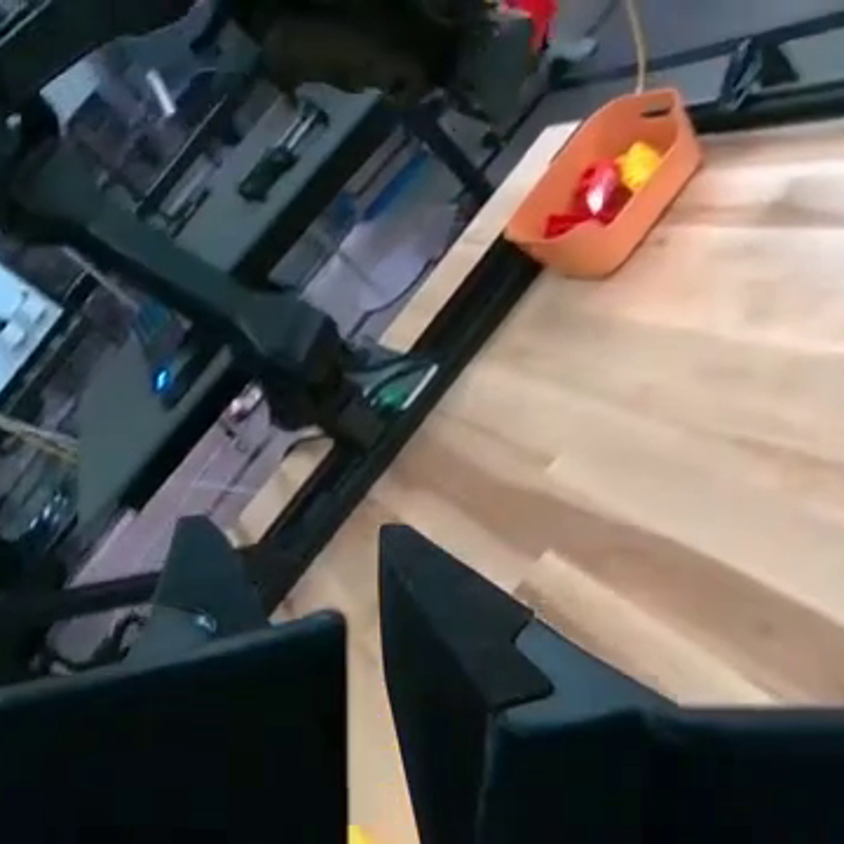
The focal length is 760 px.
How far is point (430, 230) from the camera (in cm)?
323.9
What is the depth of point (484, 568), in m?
0.524
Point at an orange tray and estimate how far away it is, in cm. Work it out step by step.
Position in the image: (587, 254)
Endpoints: (547, 265), (678, 94)
Span in pixels = sqrt((678 - 547)^2 + (265 - 94)^2) = 215 px
Physical span: about 16.5 cm
Depth = focal length * physical span / span in pixels = 760 * 16.5 / 215 = 58.3 cm
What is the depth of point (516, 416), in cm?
59.8
